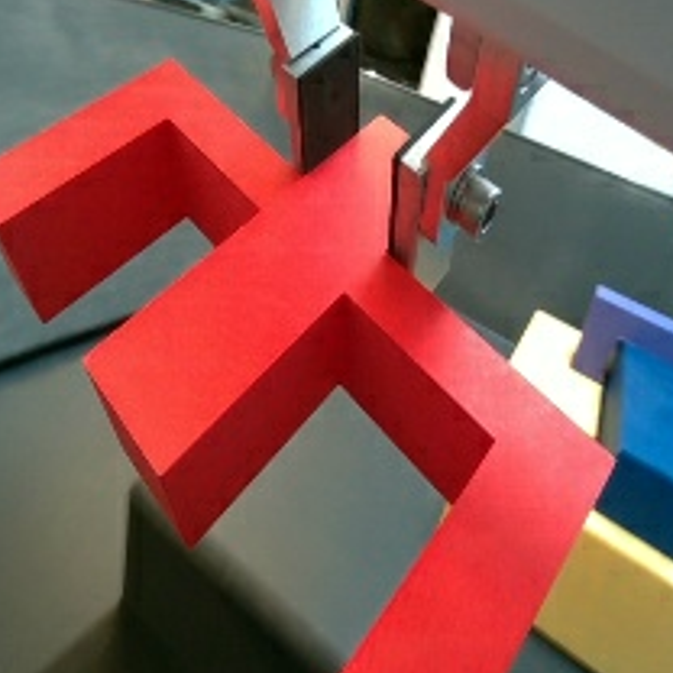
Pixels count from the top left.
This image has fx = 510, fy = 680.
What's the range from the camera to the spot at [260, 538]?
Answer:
24.4 cm
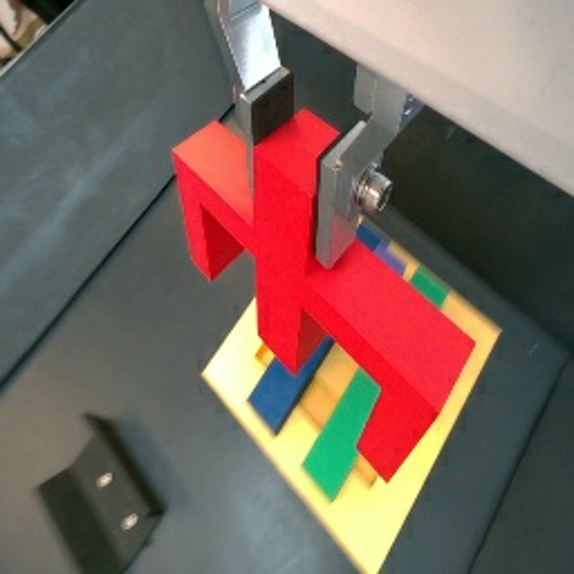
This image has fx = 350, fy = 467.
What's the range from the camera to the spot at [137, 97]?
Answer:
51.4 cm
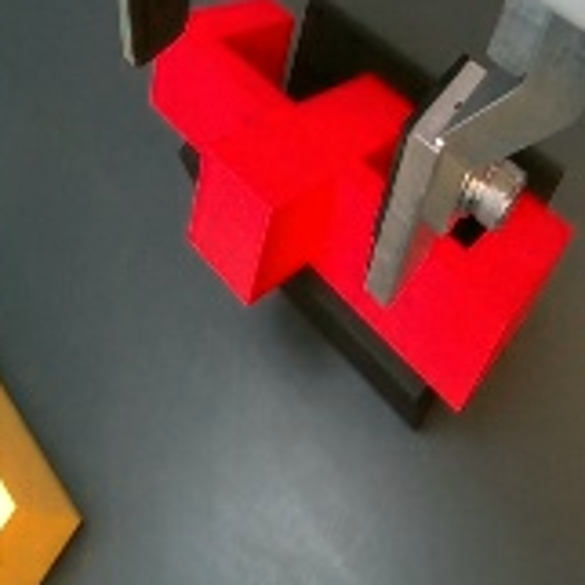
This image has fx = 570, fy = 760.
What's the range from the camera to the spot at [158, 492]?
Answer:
24.8 cm
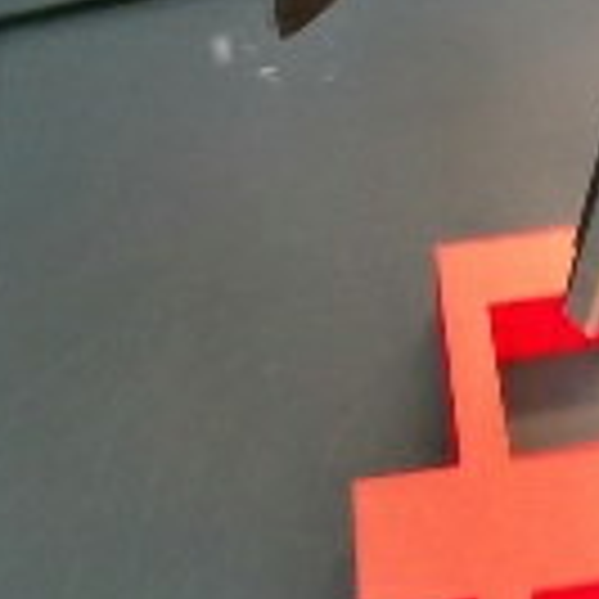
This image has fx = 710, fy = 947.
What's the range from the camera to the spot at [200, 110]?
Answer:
33.7 cm
